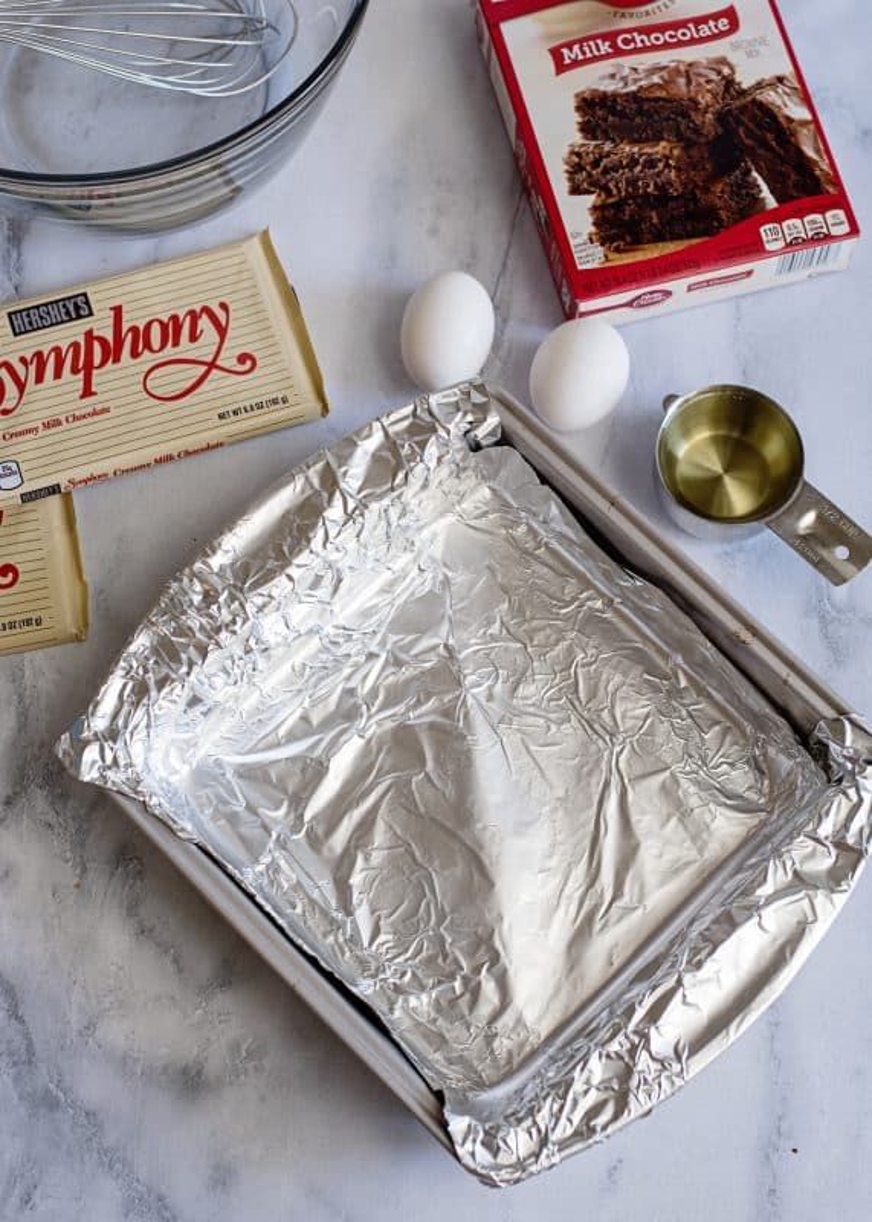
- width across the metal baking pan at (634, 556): 23.1 cm
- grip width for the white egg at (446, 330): 3.9 cm
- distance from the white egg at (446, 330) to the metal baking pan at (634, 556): 12.5 cm
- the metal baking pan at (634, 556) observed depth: 81.3 cm
